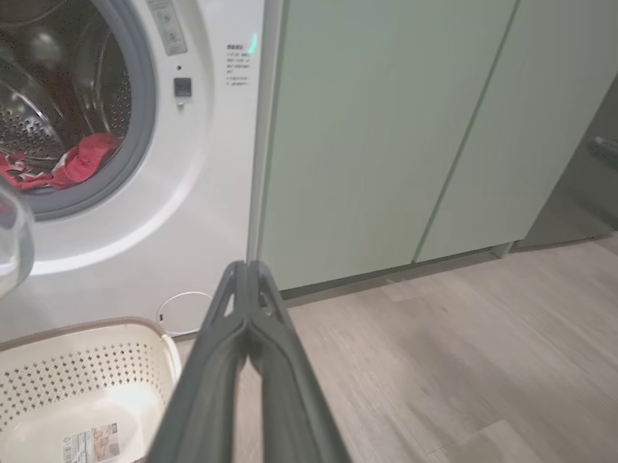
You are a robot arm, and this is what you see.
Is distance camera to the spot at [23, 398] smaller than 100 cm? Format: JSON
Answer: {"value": true}
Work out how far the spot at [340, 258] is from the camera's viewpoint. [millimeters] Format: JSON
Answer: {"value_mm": 757}
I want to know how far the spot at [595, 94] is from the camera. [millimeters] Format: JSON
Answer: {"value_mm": 861}
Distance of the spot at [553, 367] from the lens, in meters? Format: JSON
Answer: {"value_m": 0.878}
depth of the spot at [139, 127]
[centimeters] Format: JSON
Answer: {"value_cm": 43.3}
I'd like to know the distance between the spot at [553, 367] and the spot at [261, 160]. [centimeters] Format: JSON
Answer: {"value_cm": 86.5}
